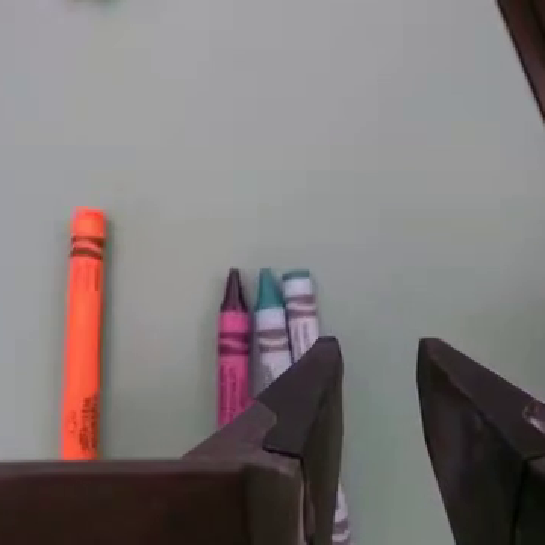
### Relative to where the hand is now, is the orange-red crayon left or right?
left

### Does the TCP fall short of the orange-red crayon after 100 mm along its heading? Reply YES or NO.
NO

### wrist camera: gripper needs up or down to point at the orange-red crayon?
up

